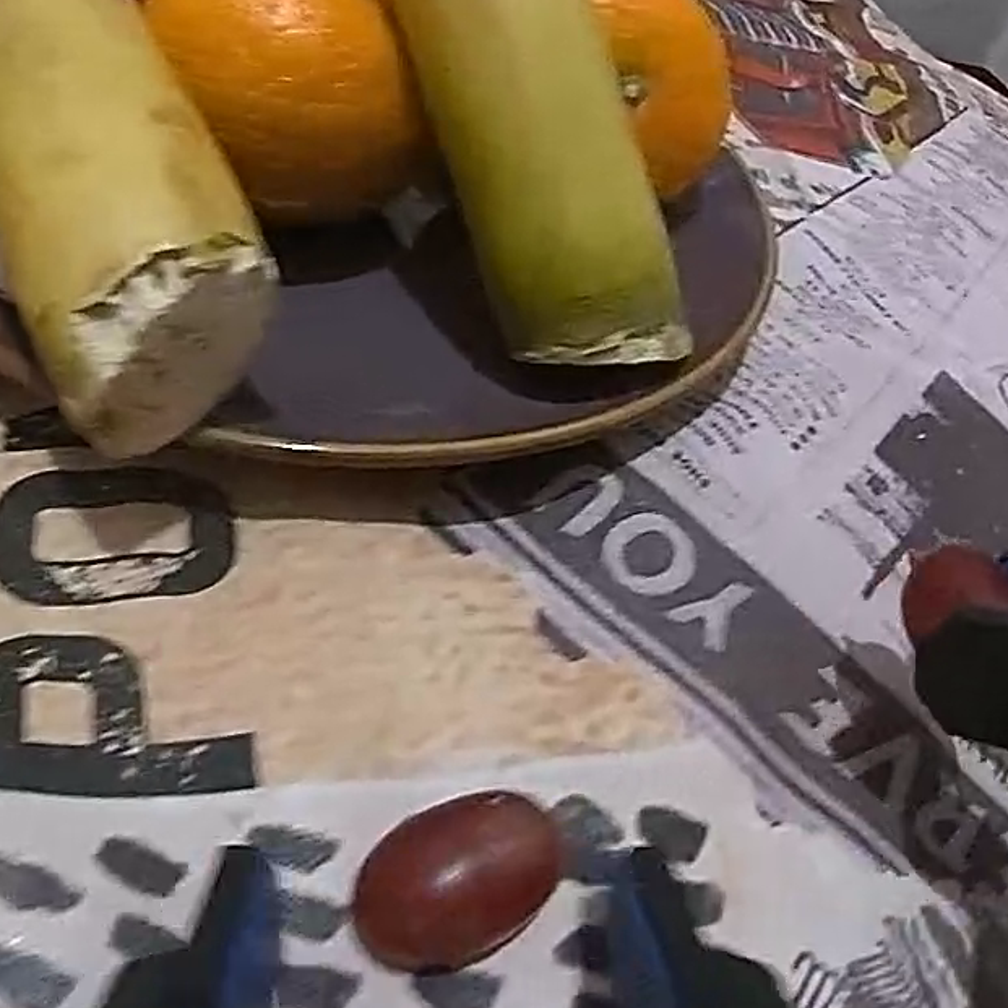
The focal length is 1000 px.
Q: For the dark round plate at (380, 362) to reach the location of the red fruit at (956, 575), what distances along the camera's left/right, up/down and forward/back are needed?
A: Right: 8.5 centimeters, down: 4.1 centimeters and back: 4.9 centimeters
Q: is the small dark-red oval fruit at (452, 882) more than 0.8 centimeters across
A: Yes
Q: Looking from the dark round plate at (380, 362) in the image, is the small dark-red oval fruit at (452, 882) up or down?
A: Down
